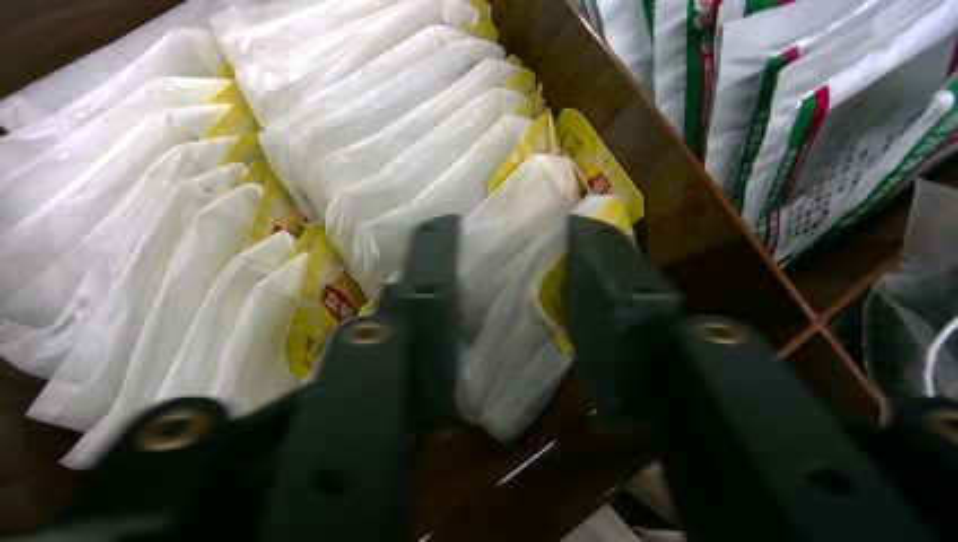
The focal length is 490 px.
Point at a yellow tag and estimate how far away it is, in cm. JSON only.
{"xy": [584, 147], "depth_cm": 11.7}
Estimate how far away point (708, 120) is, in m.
0.10
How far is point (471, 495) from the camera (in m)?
0.11
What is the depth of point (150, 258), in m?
0.09
